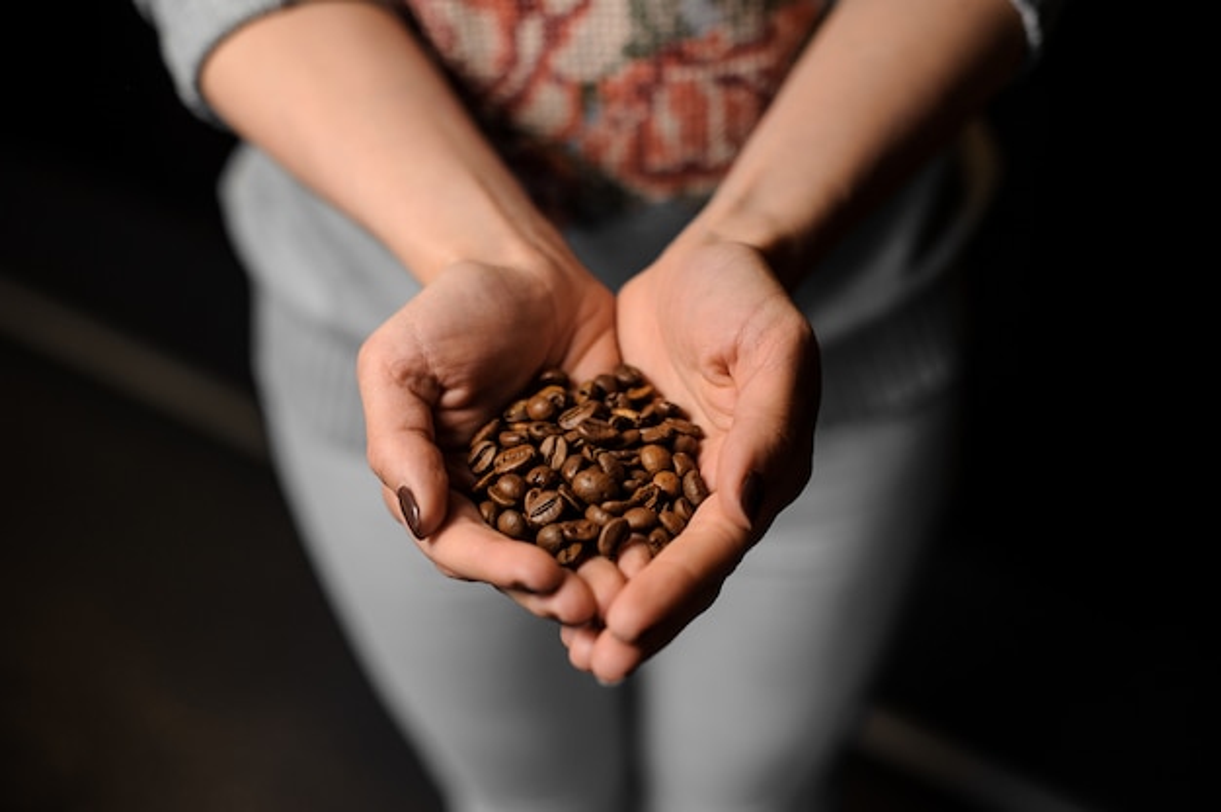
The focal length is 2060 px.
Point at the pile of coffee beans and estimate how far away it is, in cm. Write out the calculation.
Pixel: (588, 465)
Endpoints: (471, 469), (697, 461)
Size in pixels = √((697 - 471)² + (469 - 461)²) = 226 px
Real size ≈ 6.7 cm
Depth = focal length × real size / size in pixels = 2060 × 6.7 / 226 = 61.1 cm
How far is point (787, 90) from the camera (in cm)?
65.6
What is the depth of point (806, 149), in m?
0.642
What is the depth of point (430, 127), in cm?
64.8
